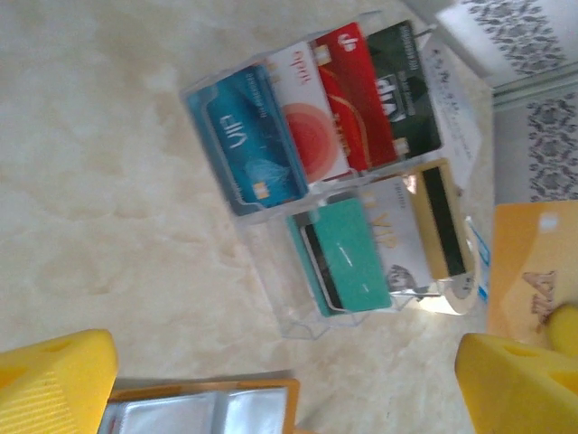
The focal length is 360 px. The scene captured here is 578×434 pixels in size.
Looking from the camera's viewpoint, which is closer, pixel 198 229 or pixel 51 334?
pixel 51 334

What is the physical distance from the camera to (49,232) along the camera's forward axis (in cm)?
18.3

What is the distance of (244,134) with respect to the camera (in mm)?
231

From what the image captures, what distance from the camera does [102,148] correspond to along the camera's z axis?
7.95 inches

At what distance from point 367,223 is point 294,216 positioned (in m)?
0.050

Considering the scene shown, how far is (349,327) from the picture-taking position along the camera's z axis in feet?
1.108

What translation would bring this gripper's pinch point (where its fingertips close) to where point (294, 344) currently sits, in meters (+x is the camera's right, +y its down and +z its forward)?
(0.009, 0.067, 0.197)

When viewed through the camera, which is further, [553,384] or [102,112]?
[102,112]

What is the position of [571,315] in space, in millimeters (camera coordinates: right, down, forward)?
(137, 45, 167)

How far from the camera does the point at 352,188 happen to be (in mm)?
243

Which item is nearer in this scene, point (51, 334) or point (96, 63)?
point (51, 334)

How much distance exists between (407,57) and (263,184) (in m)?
0.125

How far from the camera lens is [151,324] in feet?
0.705

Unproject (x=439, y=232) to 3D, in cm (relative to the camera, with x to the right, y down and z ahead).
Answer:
(11.3, 0.9, 25.6)

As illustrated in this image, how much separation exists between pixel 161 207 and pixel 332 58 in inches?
5.60

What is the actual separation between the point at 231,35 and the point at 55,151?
0.501 ft

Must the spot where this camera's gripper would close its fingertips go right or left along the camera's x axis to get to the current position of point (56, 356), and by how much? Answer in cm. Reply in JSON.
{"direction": "left", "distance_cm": 4.9}

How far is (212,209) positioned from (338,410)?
219 millimetres

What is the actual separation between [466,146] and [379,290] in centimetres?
28.6

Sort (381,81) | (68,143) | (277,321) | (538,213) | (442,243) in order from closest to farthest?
(538,213)
(68,143)
(381,81)
(442,243)
(277,321)

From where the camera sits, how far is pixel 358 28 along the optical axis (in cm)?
21.2

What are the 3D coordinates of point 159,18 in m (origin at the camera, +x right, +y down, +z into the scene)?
(-0.080, -0.131, 0.228)

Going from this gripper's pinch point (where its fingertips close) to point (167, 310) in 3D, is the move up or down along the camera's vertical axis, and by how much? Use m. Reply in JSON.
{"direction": "down", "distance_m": 0.022}

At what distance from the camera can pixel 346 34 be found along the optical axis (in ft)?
0.704

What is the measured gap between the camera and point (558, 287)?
0.169 m

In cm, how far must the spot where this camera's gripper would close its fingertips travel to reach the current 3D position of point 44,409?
5.4

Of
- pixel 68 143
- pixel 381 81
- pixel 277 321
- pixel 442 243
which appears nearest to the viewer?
pixel 68 143
